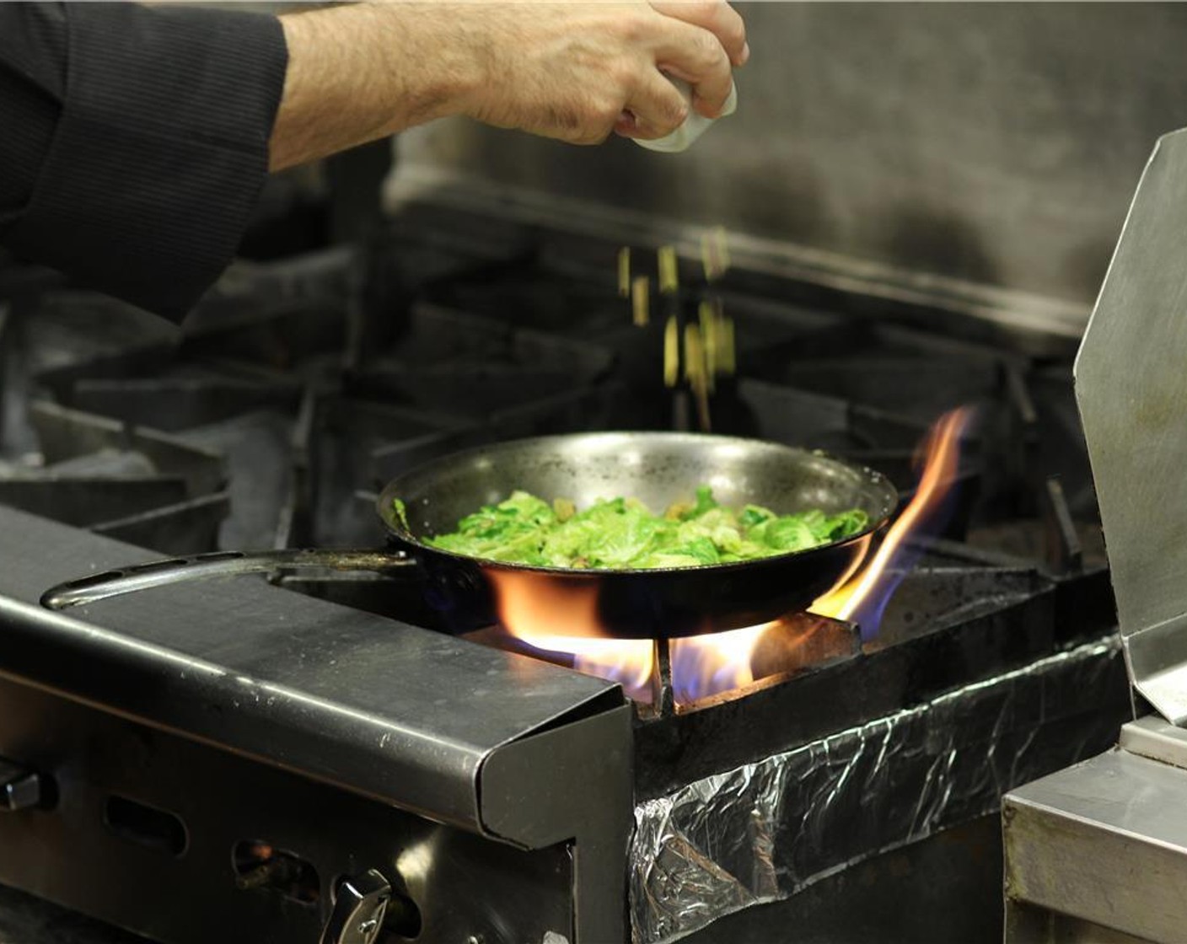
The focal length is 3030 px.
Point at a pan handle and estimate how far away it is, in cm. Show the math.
Position in the image: (216, 569)
Edges: (41, 594), (416, 558)
Span in the image = sqrt((416 - 41)^2 + (594 - 558)^2) = 377 px
Actual span ≈ 17.7 cm
Depth = focal length * actual span / span in the image = 3030 * 17.7 / 377 = 142.3 cm
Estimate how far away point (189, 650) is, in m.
1.448
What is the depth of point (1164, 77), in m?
1.976
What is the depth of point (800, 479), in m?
1.678
